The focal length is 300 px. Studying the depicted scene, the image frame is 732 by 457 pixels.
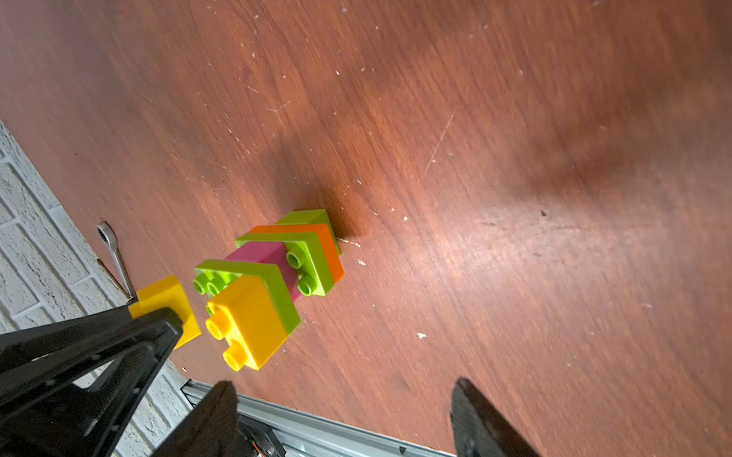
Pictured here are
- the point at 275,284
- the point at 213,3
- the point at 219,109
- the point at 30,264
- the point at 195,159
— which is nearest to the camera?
the point at 275,284

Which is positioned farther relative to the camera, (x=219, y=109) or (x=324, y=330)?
(x=324, y=330)

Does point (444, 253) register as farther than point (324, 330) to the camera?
No

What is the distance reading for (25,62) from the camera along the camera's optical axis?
1.059 feet

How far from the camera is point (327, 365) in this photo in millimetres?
270

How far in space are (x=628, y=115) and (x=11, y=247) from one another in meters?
0.900

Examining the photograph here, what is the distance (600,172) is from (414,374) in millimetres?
157

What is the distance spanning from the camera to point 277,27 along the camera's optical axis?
14.3 cm

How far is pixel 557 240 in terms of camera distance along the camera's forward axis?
0.124 metres

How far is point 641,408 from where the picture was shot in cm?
13.9

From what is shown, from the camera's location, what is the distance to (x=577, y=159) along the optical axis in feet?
0.356

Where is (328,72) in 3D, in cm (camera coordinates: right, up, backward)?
(-1.8, 6.8, -14.0)

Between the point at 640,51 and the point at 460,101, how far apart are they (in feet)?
0.162

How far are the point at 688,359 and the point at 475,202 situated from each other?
0.092 m

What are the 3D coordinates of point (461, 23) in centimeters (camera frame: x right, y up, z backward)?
(3.3, 6.6, -10.7)

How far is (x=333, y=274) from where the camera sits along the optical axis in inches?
6.51

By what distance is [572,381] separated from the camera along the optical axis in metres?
0.150

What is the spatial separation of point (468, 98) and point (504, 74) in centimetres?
1.4

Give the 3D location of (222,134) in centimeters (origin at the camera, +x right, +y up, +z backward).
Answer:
(-9.9, 6.0, -20.0)

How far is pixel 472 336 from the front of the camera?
0.168m

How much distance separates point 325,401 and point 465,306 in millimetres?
213

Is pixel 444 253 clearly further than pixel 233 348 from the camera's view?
Yes

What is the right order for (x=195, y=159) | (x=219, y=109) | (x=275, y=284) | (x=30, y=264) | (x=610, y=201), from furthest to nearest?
1. (x=30, y=264)
2. (x=195, y=159)
3. (x=219, y=109)
4. (x=275, y=284)
5. (x=610, y=201)
